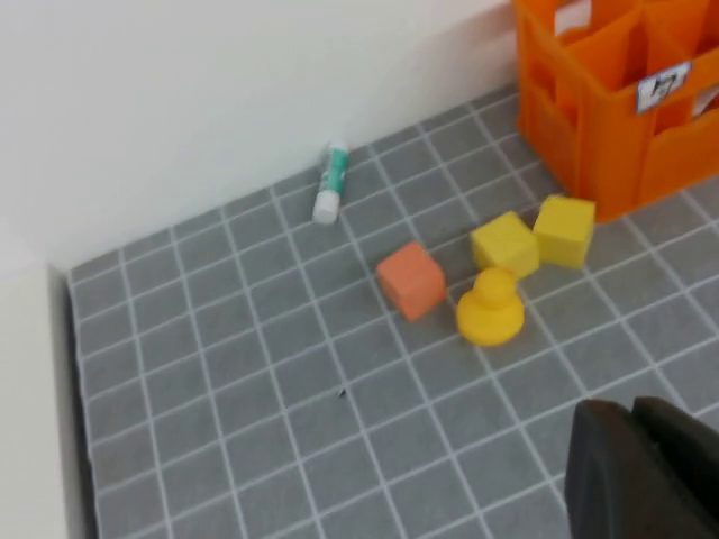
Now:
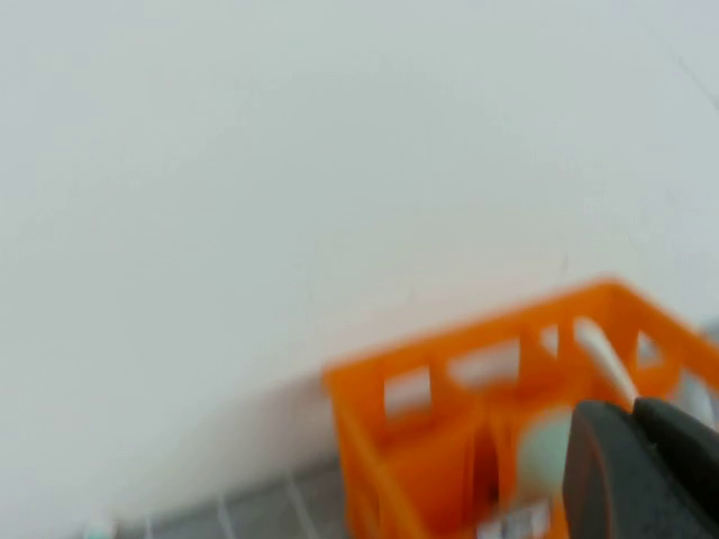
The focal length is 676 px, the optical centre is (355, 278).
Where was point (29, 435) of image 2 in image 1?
[287, 74]
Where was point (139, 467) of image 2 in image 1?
[361, 98]
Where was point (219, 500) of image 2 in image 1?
[417, 125]
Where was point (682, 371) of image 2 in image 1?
out of view
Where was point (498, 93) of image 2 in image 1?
out of view
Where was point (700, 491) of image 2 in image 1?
on the gripper
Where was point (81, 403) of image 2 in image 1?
[321, 45]
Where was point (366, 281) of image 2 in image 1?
out of view
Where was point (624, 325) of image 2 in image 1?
out of view
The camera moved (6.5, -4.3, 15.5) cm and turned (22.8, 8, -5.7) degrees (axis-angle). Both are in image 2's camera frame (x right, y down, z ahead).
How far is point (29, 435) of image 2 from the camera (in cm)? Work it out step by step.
Same point in image 1: (287, 74)
Lens distortion: small
Without the rotation = (287, 74) rotated by (-22.8, -8, 5.7) degrees = (200, 337)
Parallax in x = 200 - 29 = 171 px
Pixels from centre = 200 - 355 = -155 px
Depth = (focal length * move right - pixels from centre * move ahead) / parallax = (676 * 6.5 - (-155) * 15.5) / 171 = (4394 - (-2402.5)) / 171 = 6796.5 / 171 = 39.7 cm
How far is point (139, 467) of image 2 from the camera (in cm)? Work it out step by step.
Same point in image 1: (361, 98)
Lens distortion: small
Without the rotation = (361, 98) rotated by (-22.8, -8, 5.7) degrees = (270, 368)
Parallax in x = 270 - 139 = 131 px
Pixels from centre = 270 - 355 = -85 px
Depth = (focal length * move right - pixels from centre * move ahead) / parallax = (676 * 6.5 - (-85) * 15.5) / 131 = (4394 - (-1317.5)) / 131 = 5711.5 / 131 = 43.6 cm
